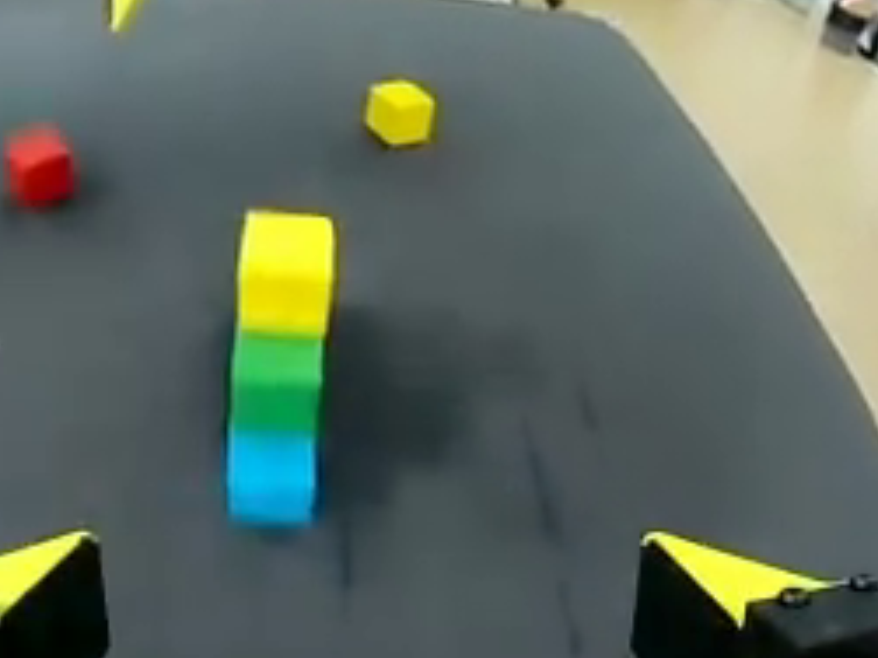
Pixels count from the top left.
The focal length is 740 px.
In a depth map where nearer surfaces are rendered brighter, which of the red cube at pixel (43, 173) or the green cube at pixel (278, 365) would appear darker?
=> The red cube
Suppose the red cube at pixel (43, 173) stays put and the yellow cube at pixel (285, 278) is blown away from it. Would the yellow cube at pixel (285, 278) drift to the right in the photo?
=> Yes
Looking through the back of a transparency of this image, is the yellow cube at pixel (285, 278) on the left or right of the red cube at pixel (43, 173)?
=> Left
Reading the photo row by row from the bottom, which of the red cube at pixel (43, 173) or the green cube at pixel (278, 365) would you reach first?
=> The green cube
